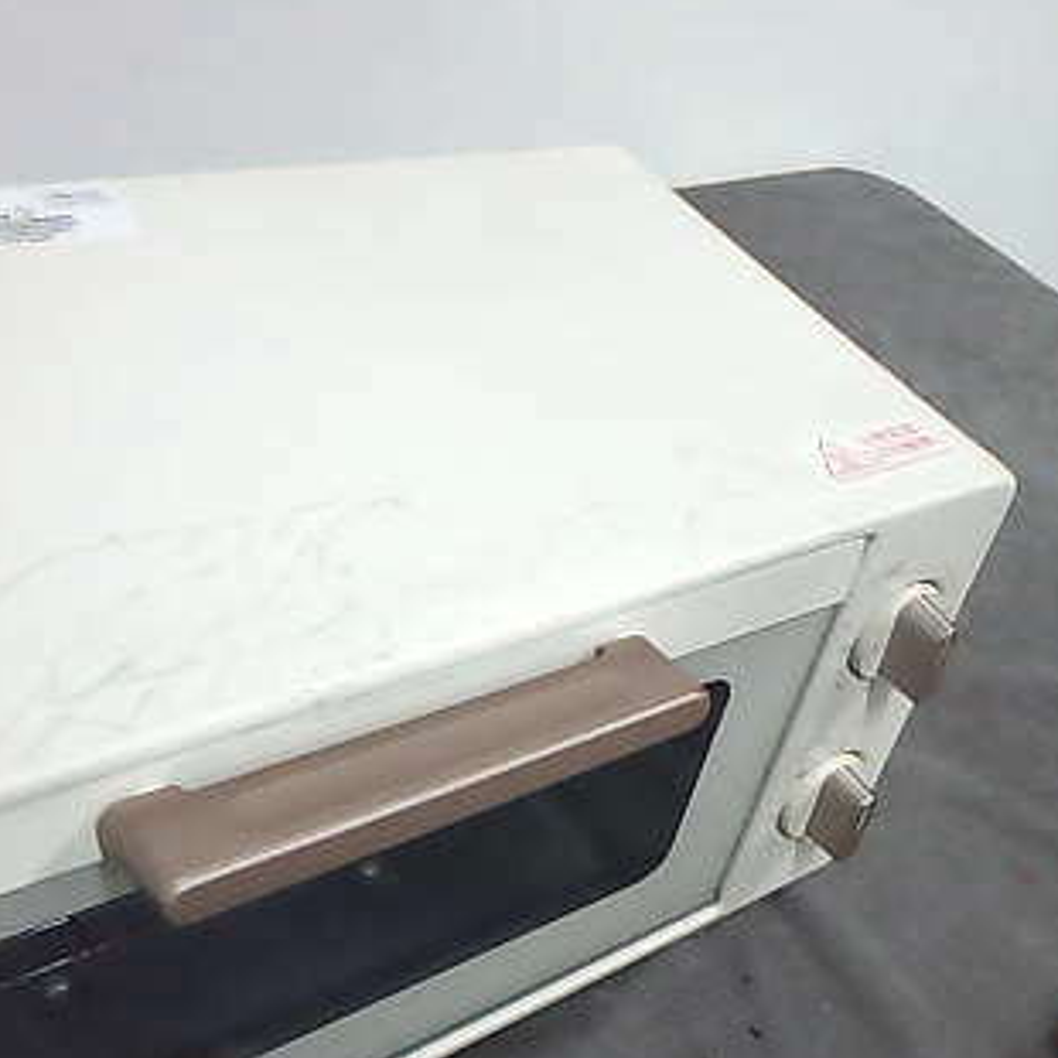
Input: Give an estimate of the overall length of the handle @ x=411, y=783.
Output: 134 mm
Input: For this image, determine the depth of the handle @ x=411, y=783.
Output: 320 mm
